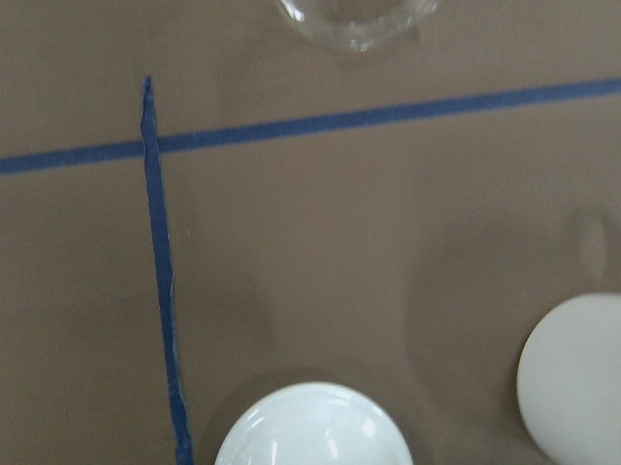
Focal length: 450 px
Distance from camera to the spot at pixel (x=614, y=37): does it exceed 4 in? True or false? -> true
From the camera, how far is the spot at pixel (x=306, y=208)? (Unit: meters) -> 0.263 m
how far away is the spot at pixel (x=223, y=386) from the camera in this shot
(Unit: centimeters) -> 25.3 cm
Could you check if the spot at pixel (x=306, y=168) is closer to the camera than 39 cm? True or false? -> true
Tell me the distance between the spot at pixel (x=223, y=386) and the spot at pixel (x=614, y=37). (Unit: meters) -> 0.318 m
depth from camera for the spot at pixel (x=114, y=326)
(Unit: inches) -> 10.0 in
